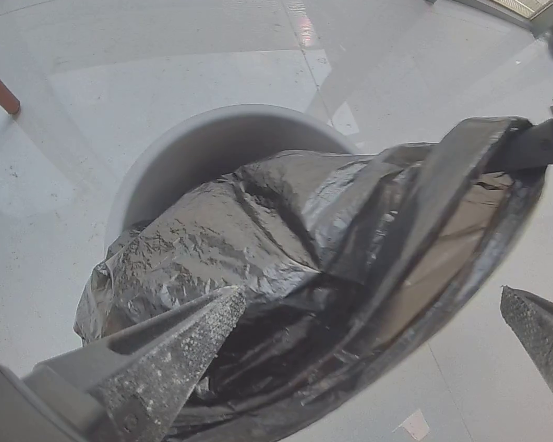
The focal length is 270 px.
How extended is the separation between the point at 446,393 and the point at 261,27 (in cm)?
89.3

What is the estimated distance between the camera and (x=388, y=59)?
58.7 centimetres

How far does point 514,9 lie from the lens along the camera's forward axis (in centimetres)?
91.2

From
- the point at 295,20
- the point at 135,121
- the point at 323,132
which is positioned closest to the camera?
the point at 323,132

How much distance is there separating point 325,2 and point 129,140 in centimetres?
58.9

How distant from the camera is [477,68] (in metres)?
0.708

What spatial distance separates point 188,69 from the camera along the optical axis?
18.03 inches

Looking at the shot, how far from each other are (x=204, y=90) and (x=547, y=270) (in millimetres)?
1111

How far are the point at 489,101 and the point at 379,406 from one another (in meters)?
0.978

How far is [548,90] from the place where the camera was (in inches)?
35.90

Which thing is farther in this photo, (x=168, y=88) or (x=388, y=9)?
(x=388, y=9)

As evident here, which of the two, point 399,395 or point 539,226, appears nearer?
point 399,395

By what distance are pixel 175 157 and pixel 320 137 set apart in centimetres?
12.3

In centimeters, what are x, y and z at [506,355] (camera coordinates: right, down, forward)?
(55.4, 39.5, 52.1)

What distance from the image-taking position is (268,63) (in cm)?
49.8

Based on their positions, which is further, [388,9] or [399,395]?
[388,9]

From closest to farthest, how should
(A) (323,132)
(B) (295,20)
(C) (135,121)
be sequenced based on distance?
(A) (323,132) → (C) (135,121) → (B) (295,20)

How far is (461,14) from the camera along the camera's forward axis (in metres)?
0.773

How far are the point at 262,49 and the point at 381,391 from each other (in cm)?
70.5

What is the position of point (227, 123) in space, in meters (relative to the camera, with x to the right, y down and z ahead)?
(-0.042, -0.075, 0.213)

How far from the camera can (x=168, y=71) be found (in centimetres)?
44.9

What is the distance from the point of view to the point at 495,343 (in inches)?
20.48

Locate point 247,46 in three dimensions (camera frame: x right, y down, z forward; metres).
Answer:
(-0.079, -0.348, 0.494)
